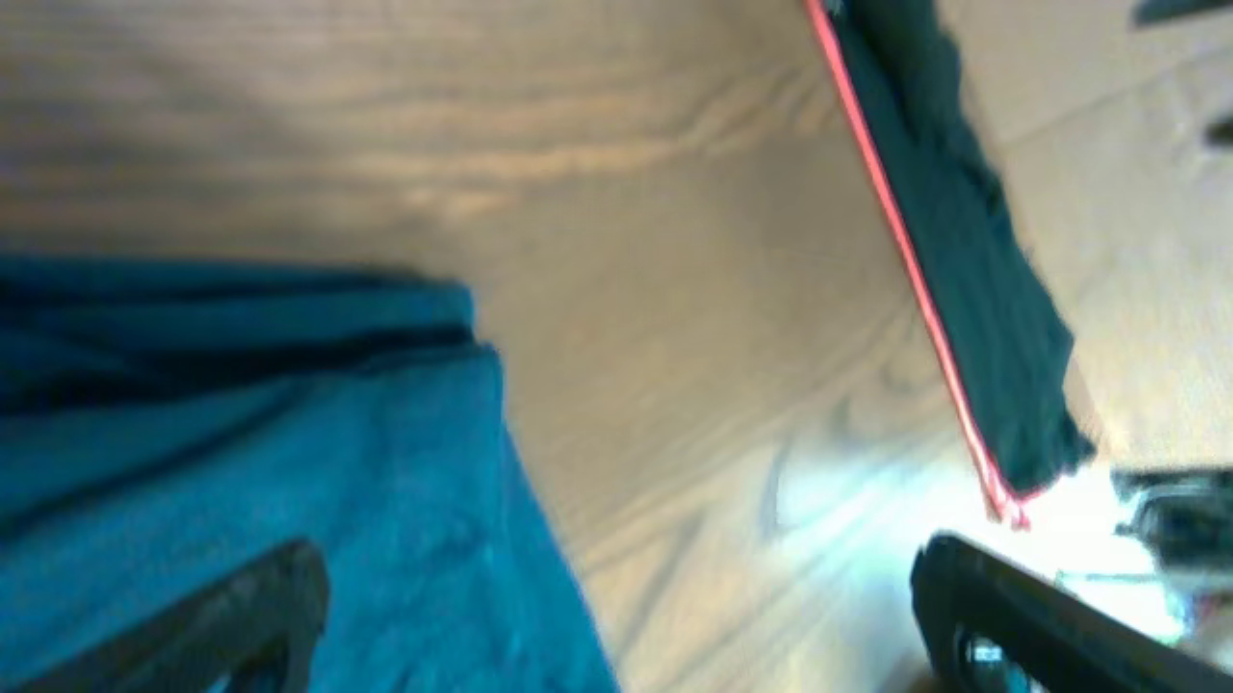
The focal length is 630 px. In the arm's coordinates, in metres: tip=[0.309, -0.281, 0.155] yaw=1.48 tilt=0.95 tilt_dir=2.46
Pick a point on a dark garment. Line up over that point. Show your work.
Dark garment: pixel (251, 407)
Where the gripper would land: (354, 544)
Error right in the image ≈ -0.037 m
Error up in the image ≈ 0.039 m
Image right, in the arm's axes = (cos(yaw), sin(yaw)) = (cos(1.48), sin(1.48)) = (0.091, 0.996)
Image up, in the arm's axes = (-sin(yaw), cos(yaw)) = (-0.996, 0.091)
Move = error right × image right + error up × image up = -0.037 × (0.091, 0.996) + 0.039 × (-0.996, 0.091) = (-0.042, -0.033) m
New position = tip + move = (0.309, -0.281) + (-0.042, -0.033) = (0.267, -0.314) m
Length of the move = √((-0.042)² + (-0.033)²) = 0.053 m
Lined up to begin with (within 0.02 m)? 0.053 ≥ 0.02, so no
